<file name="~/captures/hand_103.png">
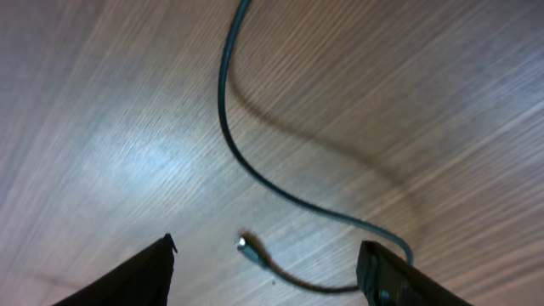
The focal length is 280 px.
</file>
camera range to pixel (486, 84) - 17.5cm
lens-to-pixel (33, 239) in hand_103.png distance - 32.9cm
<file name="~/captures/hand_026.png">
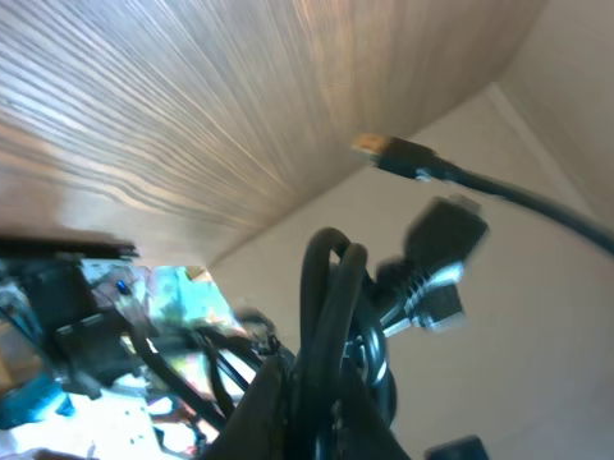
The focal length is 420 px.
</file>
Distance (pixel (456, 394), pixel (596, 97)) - 62.5cm
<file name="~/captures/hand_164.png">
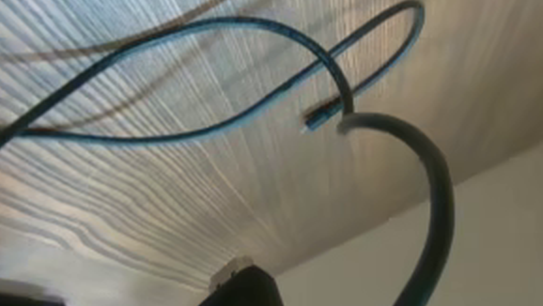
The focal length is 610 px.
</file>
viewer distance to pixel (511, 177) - 99.9cm
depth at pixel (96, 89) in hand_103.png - 22.3cm
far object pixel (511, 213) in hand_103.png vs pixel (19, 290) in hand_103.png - pixel (19, 290) in hand_103.png
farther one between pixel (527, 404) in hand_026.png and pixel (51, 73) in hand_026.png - pixel (527, 404) in hand_026.png
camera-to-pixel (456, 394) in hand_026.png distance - 87.9cm
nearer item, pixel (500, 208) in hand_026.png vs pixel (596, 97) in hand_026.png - pixel (596, 97) in hand_026.png
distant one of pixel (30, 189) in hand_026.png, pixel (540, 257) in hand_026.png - pixel (540, 257) in hand_026.png
